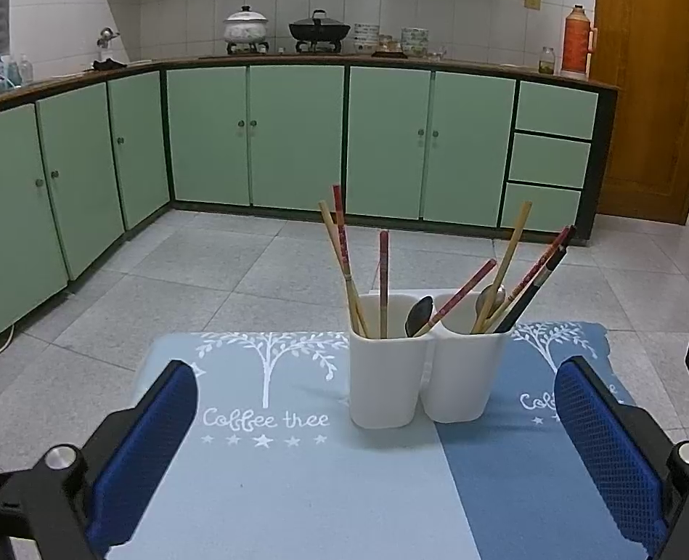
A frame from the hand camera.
Of the two, the surface at x=465, y=105 and the surface at x=281, y=159, the farther is the surface at x=281, y=159.
Of the two, the surface at x=170, y=242 and the surface at x=171, y=192, the farther is the surface at x=171, y=192.
The surface at x=281, y=159 and the surface at x=246, y=30 sit about 2 feet from each other.
As far as I can tell, the surface at x=280, y=0 is 7 feet from the camera.
A string stretched from the surface at x=170, y=242 to the surface at x=674, y=9 would measure 10 feet.
